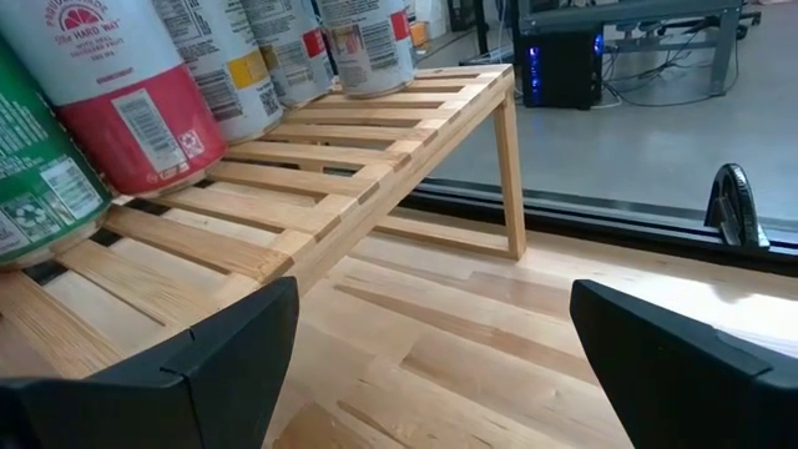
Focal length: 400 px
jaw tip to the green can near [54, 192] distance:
18.8 cm
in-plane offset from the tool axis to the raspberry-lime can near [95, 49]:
Left: 15.0 cm and up: 6.6 cm
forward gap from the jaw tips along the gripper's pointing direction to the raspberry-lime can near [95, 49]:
9.8 cm
